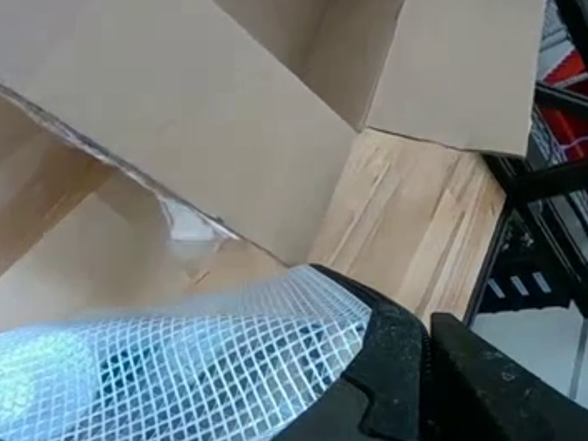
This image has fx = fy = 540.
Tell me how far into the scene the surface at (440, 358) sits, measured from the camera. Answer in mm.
84 mm.
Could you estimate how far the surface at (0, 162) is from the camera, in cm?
35.3 cm.
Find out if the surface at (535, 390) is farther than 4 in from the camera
Nope.
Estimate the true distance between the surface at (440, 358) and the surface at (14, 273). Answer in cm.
32.1 cm.
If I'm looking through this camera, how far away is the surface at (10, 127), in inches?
14.2 in.
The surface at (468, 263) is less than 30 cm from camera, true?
Nope.
